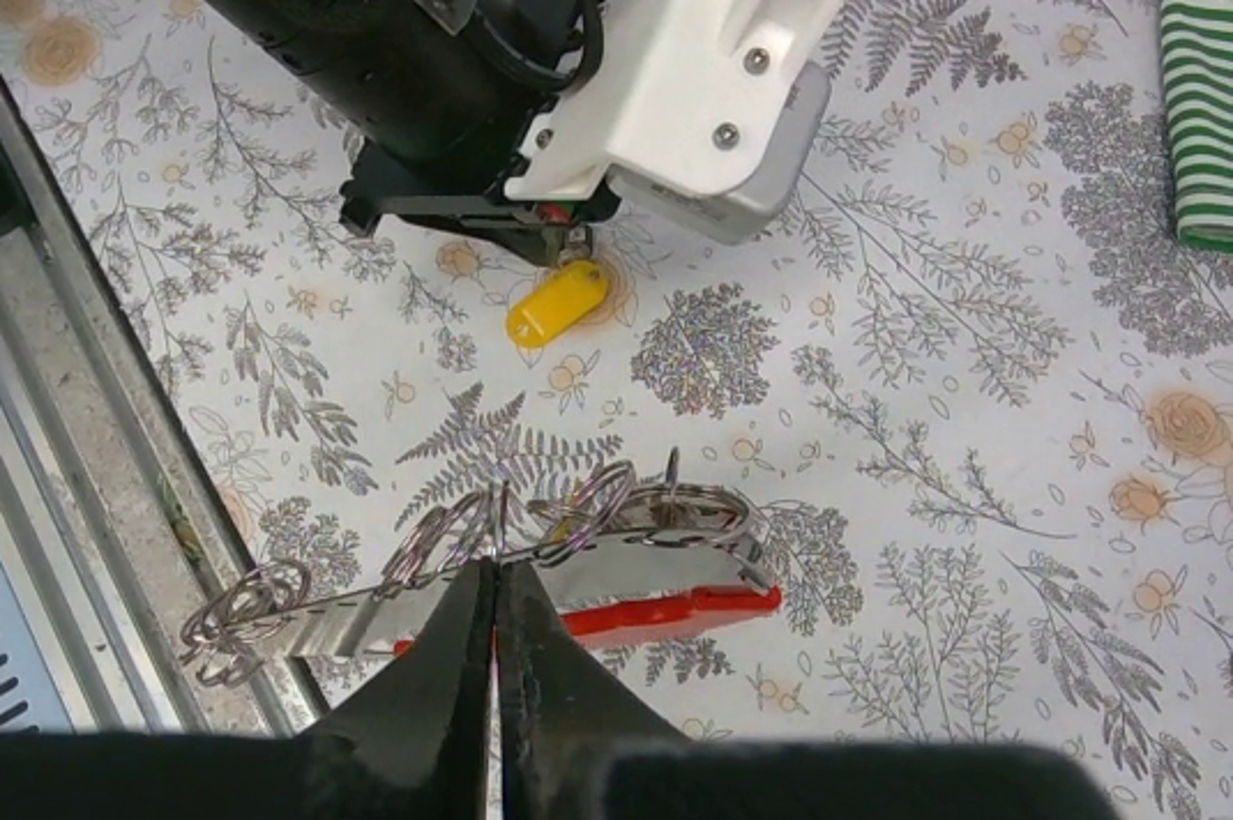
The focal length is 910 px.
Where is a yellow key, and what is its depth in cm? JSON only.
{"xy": [575, 291], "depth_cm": 38.8}
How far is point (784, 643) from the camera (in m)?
0.353
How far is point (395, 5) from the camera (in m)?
0.213
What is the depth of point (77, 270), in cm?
41.5
